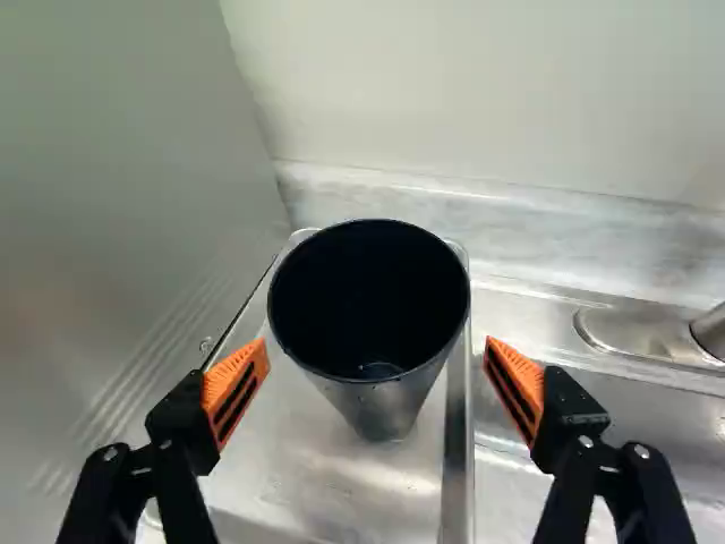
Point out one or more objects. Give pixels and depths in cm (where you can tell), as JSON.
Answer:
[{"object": "tapering round cup", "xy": [383, 414]}, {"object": "shallow rectangular metal tray", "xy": [339, 499], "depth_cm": 19.8}]

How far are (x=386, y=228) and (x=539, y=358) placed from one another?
0.233 metres

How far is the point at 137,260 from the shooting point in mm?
175

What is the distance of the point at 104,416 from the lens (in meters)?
0.169

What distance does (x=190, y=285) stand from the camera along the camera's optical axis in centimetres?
22.0

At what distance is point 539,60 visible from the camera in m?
0.225

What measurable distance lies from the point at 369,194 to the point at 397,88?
4.32 inches

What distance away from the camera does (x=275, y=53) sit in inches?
10.68

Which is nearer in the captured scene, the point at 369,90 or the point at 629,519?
the point at 629,519

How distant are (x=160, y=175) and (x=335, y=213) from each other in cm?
20.6

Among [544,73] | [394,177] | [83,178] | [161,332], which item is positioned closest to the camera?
[83,178]

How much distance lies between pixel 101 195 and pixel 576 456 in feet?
0.846

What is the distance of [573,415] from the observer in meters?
0.102

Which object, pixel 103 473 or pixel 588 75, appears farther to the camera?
pixel 588 75

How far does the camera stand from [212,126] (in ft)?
0.698

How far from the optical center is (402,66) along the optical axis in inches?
9.97

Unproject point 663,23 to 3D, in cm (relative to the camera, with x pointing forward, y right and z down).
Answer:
(18.7, 21.7, -19.4)

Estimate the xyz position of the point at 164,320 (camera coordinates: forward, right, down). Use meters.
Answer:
(0.202, -0.156, 0.028)
